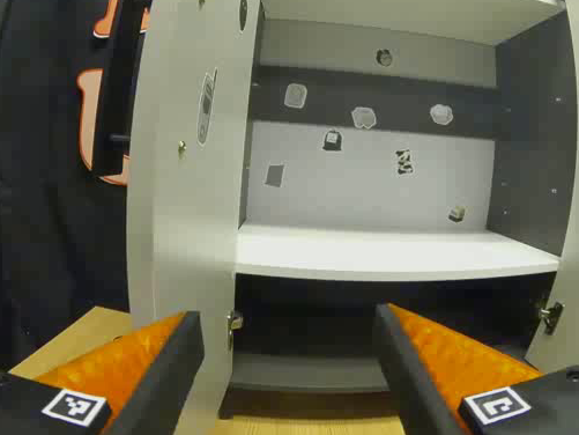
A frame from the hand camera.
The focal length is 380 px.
Could you tell me how far apart the point at <307, 57> and the point at <381, 137> really are?
Options: 233 millimetres | 768 millimetres | 423 millimetres
Answer: 233 millimetres
Distance of the point at <103, 251> from the lens?
Options: 449 millimetres | 857 millimetres
Answer: 857 millimetres
Along the viewing direction, how far away is the point at <502, 119>?
Options: 662 millimetres | 86 millimetres | 335 millimetres | 170 millimetres
Answer: 662 millimetres
I want to know how far the point at <381, 137> is from the camera.
Options: 1173 millimetres | 696 millimetres
Answer: 696 millimetres
What's the depth of the point at <307, 57> in this frame?
Options: 2361 millimetres | 349 millimetres | 660 millimetres | 1248 millimetres
Answer: 660 millimetres
what's the real distance the point at <502, 119> to the point at <476, 263>
Options: 864 millimetres | 412 millimetres
Answer: 412 millimetres
Next, the distance between the point at <542, 87> and the point at <1, 302>.
Options: 674 millimetres | 972 millimetres | 2019 millimetres | 1401 millimetres
Answer: 1401 millimetres
